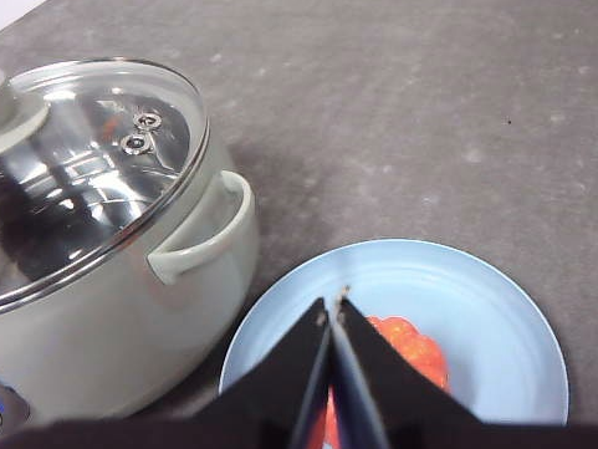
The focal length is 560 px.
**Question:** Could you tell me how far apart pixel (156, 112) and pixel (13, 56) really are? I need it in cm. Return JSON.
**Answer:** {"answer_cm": 53.0}

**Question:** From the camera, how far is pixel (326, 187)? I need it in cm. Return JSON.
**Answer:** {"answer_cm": 48.8}

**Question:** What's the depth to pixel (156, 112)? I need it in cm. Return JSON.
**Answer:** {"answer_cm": 41.5}

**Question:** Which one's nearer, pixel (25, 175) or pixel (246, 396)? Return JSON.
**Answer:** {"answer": "pixel (246, 396)"}

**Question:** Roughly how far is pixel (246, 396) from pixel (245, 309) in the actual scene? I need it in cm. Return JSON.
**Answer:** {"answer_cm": 33.0}

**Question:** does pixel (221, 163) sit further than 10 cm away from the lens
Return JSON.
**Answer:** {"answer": true}

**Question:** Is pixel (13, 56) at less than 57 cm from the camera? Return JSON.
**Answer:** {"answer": false}

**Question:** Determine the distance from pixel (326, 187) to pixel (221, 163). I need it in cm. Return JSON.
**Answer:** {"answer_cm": 16.2}

